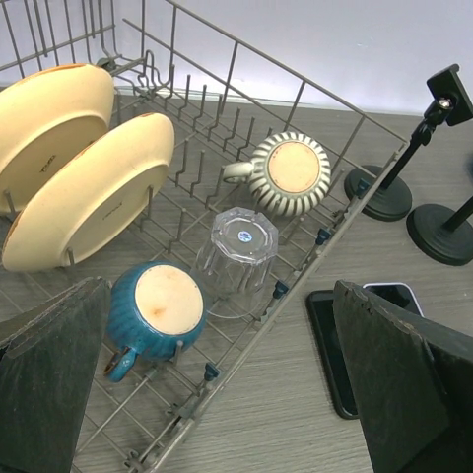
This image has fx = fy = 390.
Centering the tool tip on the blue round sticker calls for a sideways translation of 0.019 m to the right.
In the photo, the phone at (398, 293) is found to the right of the gripper.
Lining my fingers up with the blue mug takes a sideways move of 0.054 m to the left.
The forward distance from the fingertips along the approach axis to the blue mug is 0.080 m.
